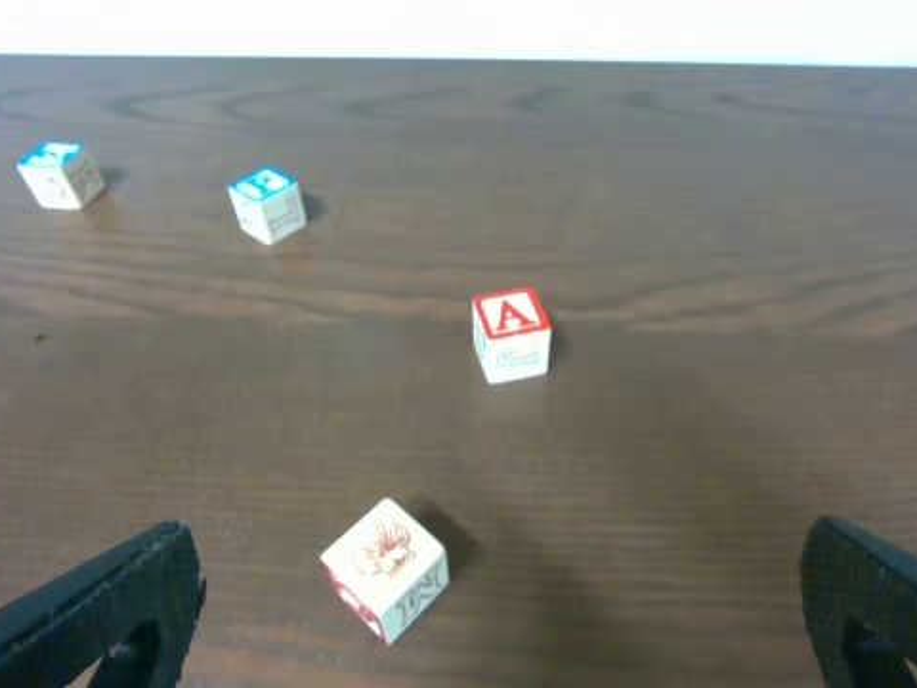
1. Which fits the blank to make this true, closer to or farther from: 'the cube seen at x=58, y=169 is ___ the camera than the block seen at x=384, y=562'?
farther from
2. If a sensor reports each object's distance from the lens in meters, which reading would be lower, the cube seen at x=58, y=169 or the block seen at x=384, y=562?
the block
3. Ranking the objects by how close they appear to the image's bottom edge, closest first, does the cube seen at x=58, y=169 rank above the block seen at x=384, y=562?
no
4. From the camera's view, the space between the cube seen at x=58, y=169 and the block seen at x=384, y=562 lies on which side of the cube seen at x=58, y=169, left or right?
right
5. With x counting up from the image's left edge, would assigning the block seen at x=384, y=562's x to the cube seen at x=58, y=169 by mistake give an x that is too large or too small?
too large
